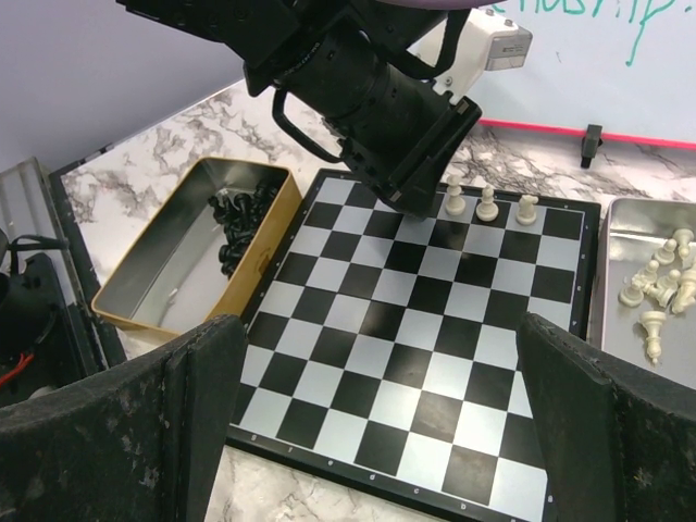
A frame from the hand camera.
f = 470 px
depth of the spot at pixel [148, 75]
(in metres) Tell me briefly.
Approximately 0.666 meters.
Estimate the true distance between the spot at pixel [529, 97] and the spot at pixel [148, 75]. (in metres) Tell me briefly.
Just about 0.503 meters.
Say how much deeper the spot at pixel [186, 138] sits than the spot at pixel [302, 479]. (in metres) Tell me briefly.
Close to 0.276 meters.
hey which is further back, the spot at pixel [162, 465] or the spot at pixel [454, 461]
Answer in a sentence.
The spot at pixel [454, 461] is farther.
The spot at pixel [157, 377] and the spot at pixel [529, 97]: which of them is farther from the lens? Answer in a sentence.
The farther one is the spot at pixel [529, 97].
